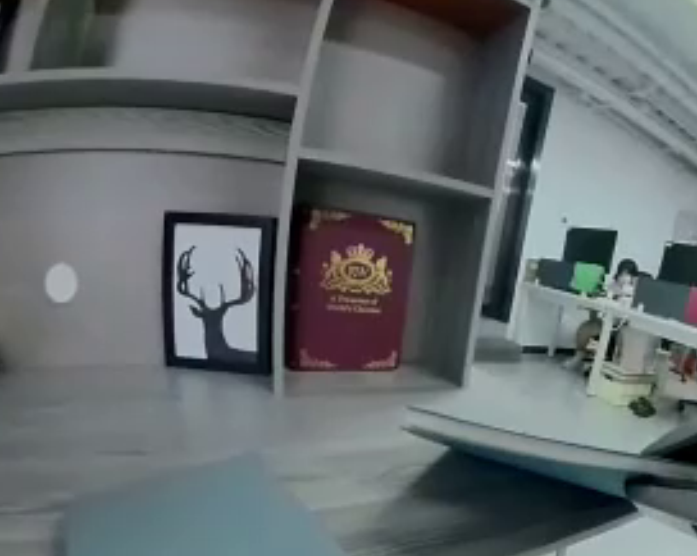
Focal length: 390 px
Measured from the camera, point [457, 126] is 61.0 cm away.
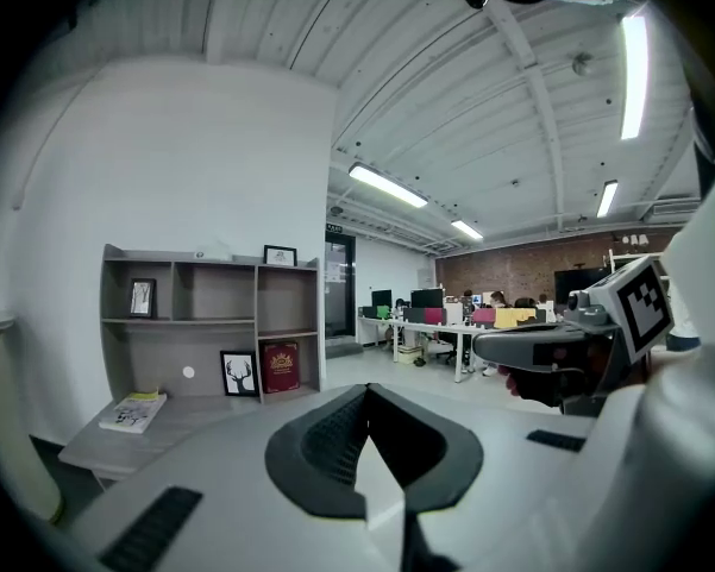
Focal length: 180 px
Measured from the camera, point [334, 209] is 266.8 cm away.
